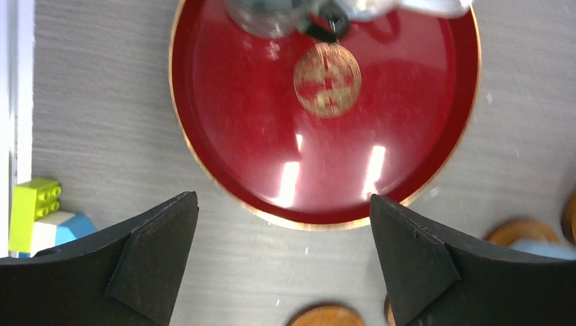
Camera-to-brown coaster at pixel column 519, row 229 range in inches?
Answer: 13.8 inches
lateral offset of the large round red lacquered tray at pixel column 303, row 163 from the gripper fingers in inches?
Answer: right: 0.7 inches
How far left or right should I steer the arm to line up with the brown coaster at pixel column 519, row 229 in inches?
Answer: right: 11.1 inches
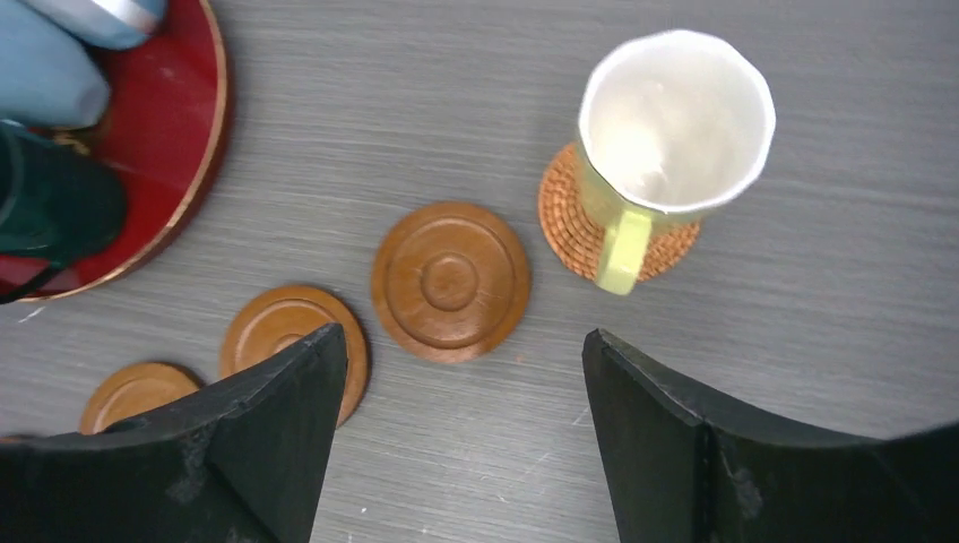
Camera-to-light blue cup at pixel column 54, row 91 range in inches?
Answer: 13.6 inches
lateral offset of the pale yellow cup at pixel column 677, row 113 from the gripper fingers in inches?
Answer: right: 3.9 inches
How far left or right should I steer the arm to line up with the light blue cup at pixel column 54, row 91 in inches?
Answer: left: 11.6 inches
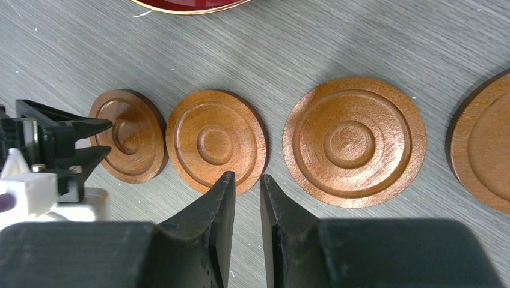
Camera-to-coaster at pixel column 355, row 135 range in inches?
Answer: 8.3 inches
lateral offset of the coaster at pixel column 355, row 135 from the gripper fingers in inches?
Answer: right: 3.4 inches
